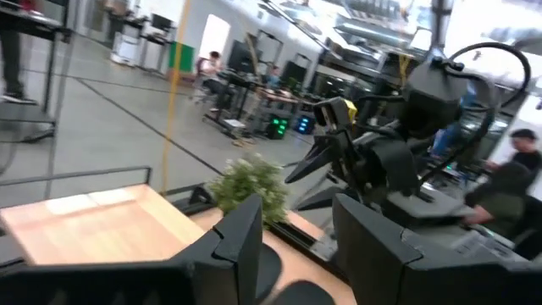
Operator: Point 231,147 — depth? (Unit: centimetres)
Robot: about 367.0 centimetres
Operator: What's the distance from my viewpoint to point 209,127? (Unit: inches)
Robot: about 164.9 inches
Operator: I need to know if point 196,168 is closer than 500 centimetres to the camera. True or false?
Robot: true
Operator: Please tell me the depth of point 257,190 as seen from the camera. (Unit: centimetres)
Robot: about 56.8 centimetres
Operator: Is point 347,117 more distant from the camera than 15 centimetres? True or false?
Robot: true
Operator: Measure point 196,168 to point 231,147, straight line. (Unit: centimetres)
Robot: about 92.1 centimetres
